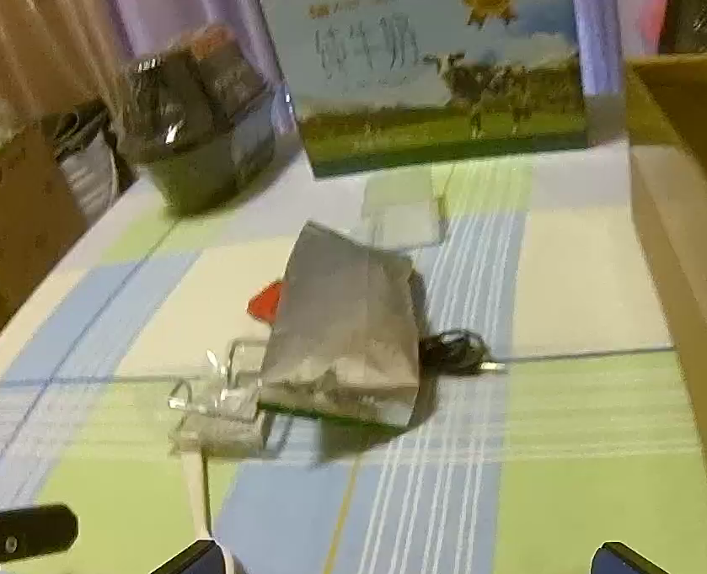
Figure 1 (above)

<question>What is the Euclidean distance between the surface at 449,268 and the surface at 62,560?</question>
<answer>0.318 m</answer>
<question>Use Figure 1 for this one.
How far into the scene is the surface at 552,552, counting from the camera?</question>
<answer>0.241 m</answer>
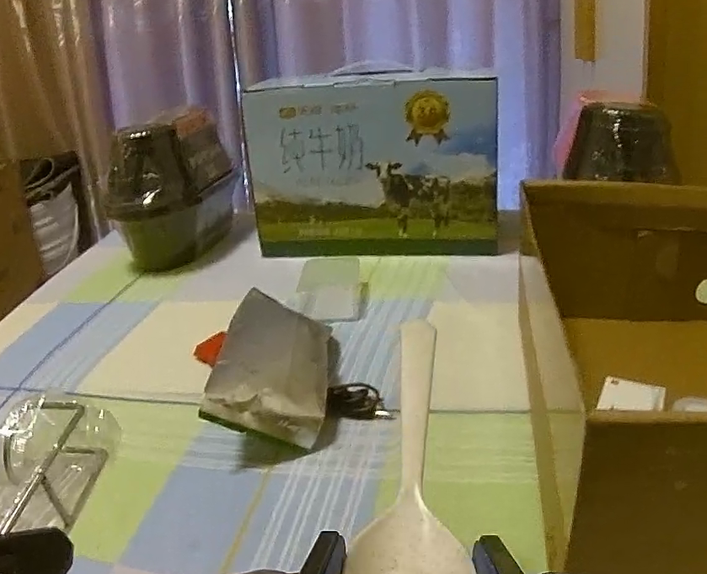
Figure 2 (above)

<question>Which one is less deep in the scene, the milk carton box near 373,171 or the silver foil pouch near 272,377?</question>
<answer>the silver foil pouch</answer>
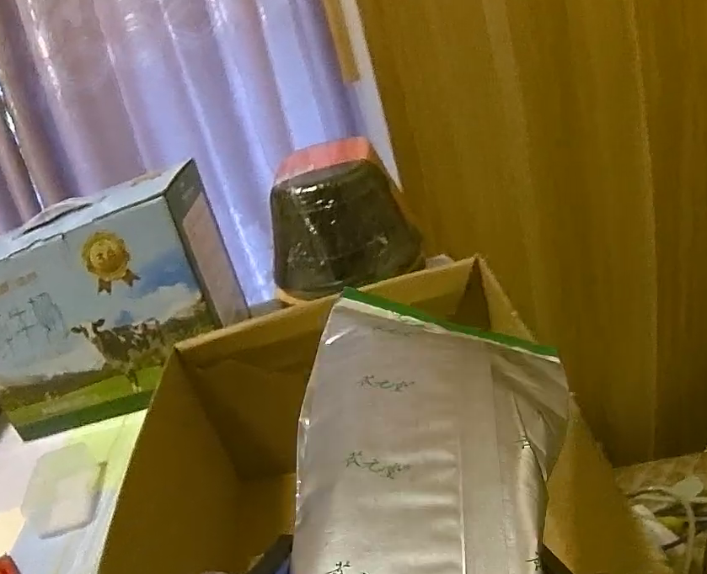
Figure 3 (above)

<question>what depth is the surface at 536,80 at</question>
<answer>0.648 m</answer>
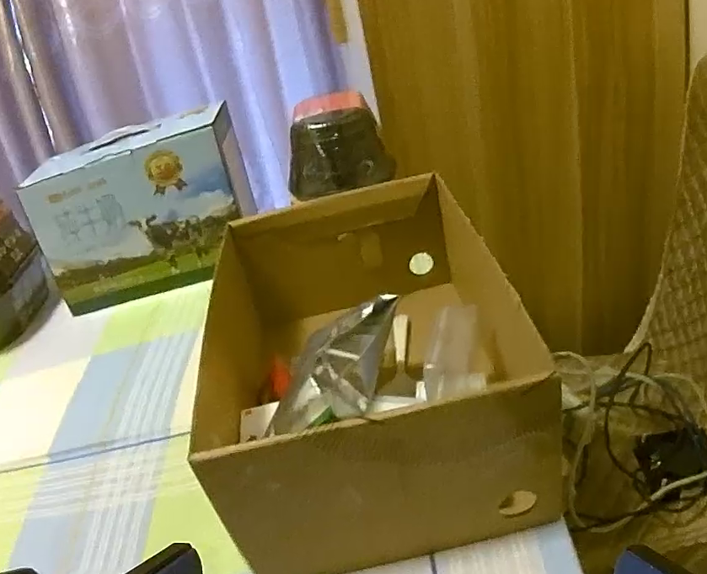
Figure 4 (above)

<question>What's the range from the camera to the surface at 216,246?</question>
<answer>0.782 m</answer>
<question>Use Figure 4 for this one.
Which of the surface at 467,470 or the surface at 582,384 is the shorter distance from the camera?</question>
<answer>the surface at 467,470</answer>
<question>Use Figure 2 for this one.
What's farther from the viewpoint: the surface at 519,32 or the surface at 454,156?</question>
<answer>the surface at 519,32</answer>
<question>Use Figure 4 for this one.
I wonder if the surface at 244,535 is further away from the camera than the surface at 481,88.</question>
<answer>no</answer>
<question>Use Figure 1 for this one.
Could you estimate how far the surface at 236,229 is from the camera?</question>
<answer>0.596 m</answer>
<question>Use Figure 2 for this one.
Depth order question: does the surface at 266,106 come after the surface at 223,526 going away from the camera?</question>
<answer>yes</answer>
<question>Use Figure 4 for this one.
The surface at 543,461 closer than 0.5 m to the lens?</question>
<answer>yes</answer>
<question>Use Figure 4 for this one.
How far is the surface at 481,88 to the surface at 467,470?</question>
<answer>0.669 m</answer>
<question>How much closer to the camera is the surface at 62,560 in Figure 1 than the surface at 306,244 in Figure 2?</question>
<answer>0.414 m</answer>
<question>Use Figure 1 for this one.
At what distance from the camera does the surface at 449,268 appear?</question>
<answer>0.445 m</answer>
